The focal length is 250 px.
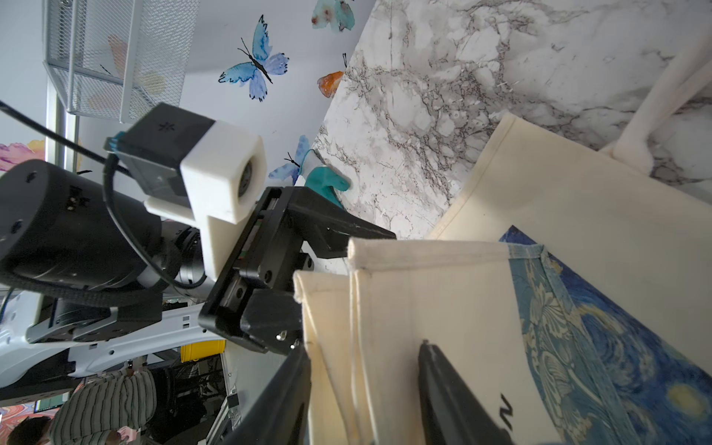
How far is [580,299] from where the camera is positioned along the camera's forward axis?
0.223m

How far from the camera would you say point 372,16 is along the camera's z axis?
0.469 meters

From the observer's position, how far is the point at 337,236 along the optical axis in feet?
0.576

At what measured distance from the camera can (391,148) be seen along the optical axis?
0.406 meters

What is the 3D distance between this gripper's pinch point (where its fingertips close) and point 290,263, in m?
0.092

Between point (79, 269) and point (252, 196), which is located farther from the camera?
point (79, 269)

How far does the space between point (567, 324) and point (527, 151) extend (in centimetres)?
16.1

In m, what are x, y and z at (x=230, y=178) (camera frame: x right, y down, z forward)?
(-0.047, -0.015, 0.091)

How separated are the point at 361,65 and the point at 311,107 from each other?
17.4cm

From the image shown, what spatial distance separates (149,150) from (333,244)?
11.5 cm

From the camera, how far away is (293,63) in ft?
1.742

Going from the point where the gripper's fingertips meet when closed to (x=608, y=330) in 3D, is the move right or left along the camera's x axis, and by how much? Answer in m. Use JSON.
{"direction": "right", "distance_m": 0.210}

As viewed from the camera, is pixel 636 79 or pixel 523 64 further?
pixel 523 64

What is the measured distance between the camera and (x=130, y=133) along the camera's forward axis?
0.306ft

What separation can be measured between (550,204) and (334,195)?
0.346 m

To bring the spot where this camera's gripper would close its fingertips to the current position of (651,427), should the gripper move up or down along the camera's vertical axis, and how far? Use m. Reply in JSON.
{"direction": "down", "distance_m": 0.096}

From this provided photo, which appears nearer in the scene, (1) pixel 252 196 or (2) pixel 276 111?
(1) pixel 252 196

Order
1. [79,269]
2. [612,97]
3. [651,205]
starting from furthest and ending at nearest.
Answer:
1. [612,97]
2. [651,205]
3. [79,269]

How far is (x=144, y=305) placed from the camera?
18.8cm

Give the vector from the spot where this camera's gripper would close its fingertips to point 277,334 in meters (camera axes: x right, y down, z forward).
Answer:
(-0.046, 0.009, 0.045)

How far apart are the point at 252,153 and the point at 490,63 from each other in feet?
1.079

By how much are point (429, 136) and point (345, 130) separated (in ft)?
0.648

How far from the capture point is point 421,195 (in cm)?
35.8

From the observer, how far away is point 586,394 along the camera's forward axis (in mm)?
210

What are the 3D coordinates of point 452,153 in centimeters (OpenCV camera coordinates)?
(12.5, -8.3, 33.0)

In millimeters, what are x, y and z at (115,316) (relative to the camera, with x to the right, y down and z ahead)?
(-170, 63, 174)

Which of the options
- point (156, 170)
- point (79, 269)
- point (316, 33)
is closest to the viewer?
point (156, 170)
